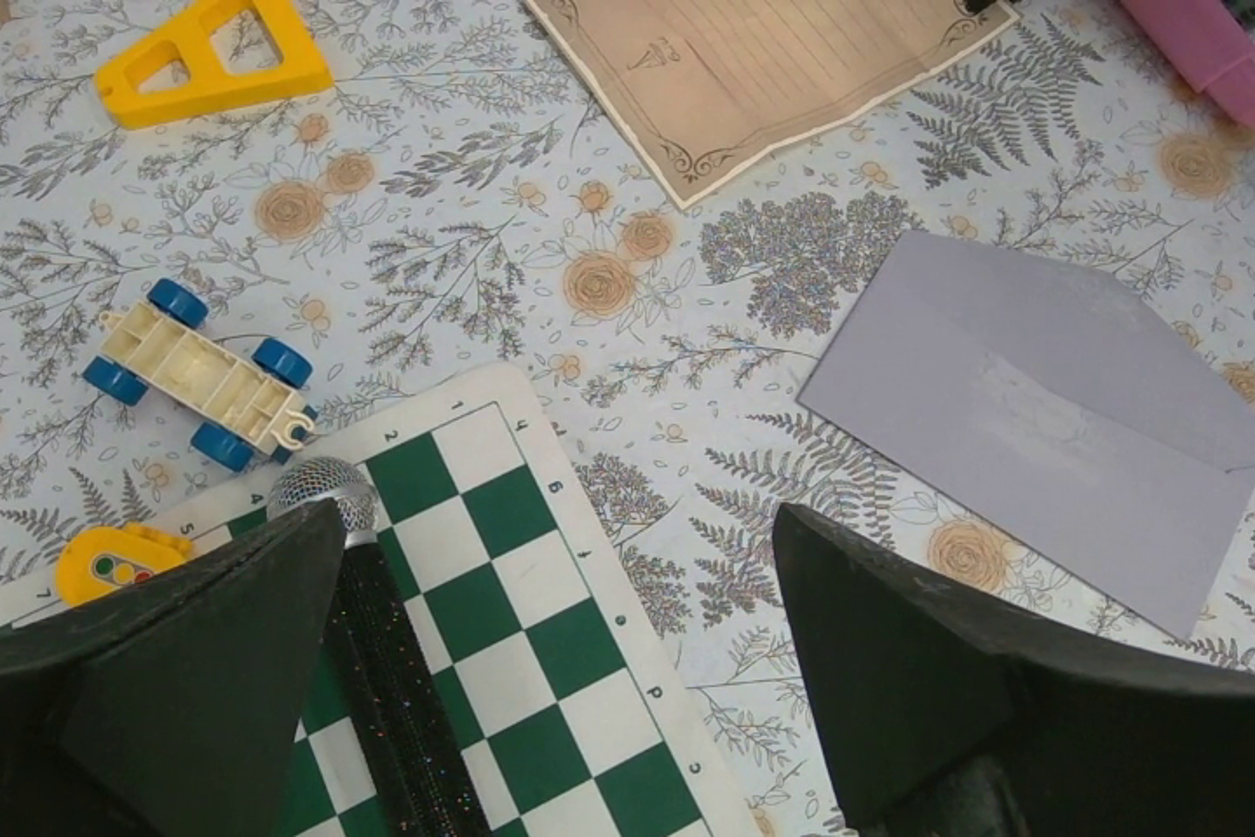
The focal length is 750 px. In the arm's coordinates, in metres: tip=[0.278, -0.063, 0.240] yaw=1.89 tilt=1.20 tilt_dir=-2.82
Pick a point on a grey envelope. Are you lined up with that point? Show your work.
Grey envelope: pixel (1006, 374)
Going straight down, the gripper lands at: (555, 615)
Error right in the image ≈ 0.243 m
Error up in the image ≈ 0.126 m
Image right, in the arm's axes = (cos(yaw), sin(yaw)) = (cos(1.89), sin(1.89)) = (-0.314, 0.949)
Image up, in the arm's axes = (-sin(yaw), cos(yaw)) = (-0.949, -0.314)
Move = error right · image right + error up · image up = 0.243 · (-0.314, 0.949) + 0.126 · (-0.949, -0.314) = (-0.196, 0.191) m
New position = tip + move = (0.278, -0.063) + (-0.196, 0.191) = (0.082, 0.128) m
Distance to move = √((-0.196)² + 0.191²) = 0.274 m
Lined up (within 0.02 m)? 0.274 ≥ 0.02, so no
